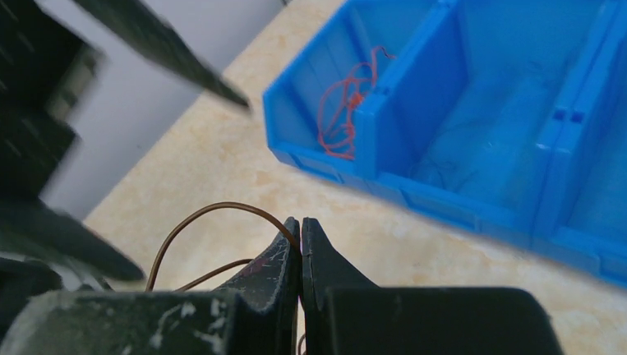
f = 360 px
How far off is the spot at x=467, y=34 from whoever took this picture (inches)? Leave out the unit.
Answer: 16.0
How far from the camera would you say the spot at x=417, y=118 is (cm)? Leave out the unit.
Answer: 37.6
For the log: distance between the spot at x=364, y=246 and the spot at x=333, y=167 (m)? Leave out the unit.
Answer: 0.090
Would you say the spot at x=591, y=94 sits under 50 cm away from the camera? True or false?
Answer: True.
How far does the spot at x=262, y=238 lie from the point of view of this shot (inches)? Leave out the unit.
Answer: 17.3
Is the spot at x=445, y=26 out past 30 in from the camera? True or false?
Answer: False.
